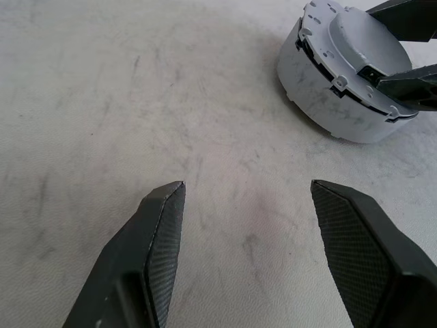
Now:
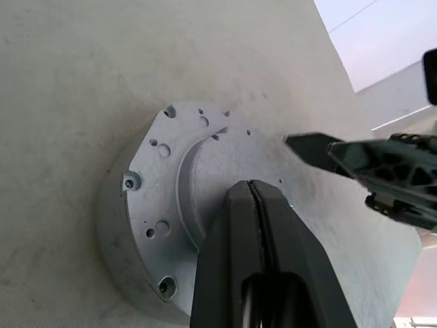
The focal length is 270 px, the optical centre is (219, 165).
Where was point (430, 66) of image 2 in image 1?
out of view
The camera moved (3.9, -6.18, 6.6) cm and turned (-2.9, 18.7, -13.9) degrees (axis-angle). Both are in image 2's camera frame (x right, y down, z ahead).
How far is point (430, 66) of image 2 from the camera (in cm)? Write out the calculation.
Same point in image 1: out of view, so can't triangulate
Estimated depth ≈ 19.0 cm
